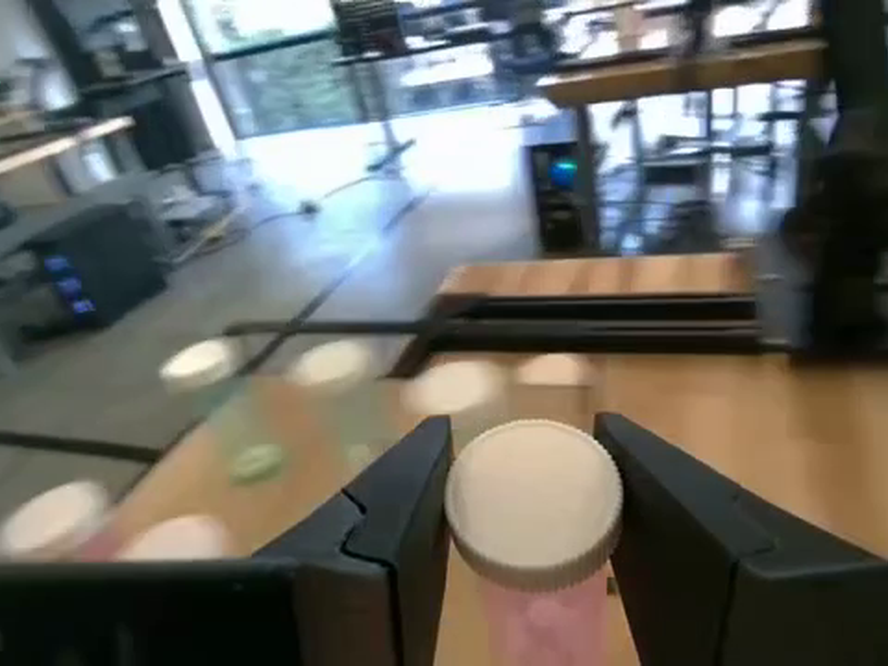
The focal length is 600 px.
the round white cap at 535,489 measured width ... 24 mm
